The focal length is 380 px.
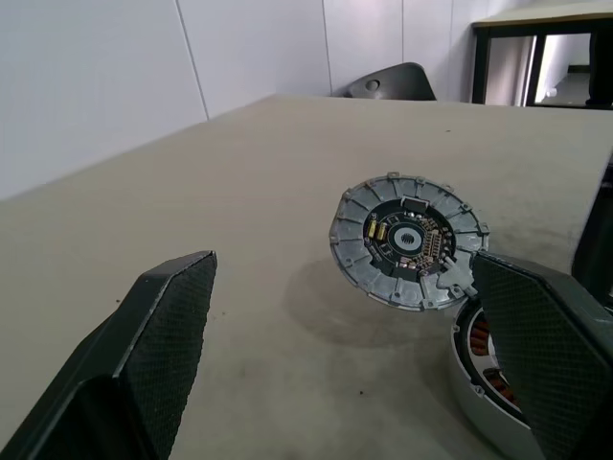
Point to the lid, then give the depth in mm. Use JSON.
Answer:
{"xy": [408, 240], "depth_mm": 193}

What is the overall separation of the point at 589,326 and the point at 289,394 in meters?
0.145

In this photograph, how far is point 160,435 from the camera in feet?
0.220

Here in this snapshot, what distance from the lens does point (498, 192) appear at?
1.061 ft

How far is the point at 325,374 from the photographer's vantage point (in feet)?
0.622

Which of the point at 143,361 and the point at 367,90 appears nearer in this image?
the point at 143,361

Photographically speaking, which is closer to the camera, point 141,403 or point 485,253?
point 141,403

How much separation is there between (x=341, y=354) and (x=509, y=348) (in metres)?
0.122

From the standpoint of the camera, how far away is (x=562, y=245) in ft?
0.803

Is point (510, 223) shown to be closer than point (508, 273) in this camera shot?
No

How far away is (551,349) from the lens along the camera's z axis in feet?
0.228

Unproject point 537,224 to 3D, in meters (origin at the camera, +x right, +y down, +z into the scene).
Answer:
(0.165, -0.007, 0.272)

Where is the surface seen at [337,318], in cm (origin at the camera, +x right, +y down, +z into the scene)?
(1.8, 4.8, 21.8)

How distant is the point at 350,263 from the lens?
0.638 feet

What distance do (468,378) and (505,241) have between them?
132 millimetres

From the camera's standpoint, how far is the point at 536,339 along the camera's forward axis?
74mm

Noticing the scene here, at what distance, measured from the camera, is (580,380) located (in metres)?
0.063

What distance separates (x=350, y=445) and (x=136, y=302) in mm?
125
